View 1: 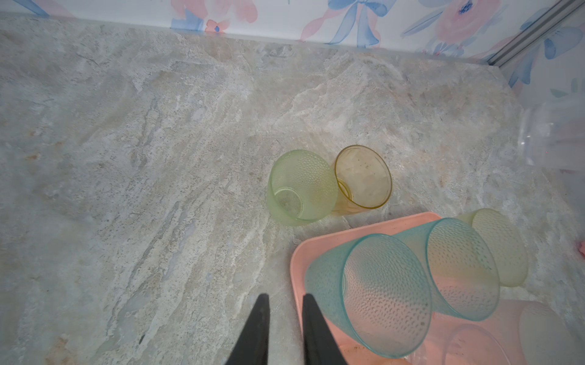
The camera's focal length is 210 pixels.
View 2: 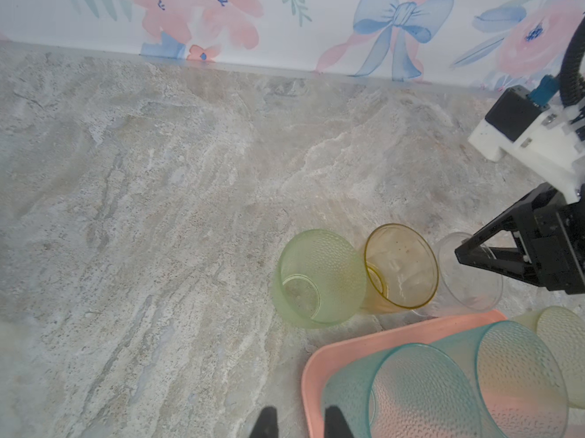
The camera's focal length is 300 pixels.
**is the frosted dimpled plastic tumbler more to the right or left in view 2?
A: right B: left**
A

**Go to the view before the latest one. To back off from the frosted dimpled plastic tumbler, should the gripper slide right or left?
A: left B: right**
A

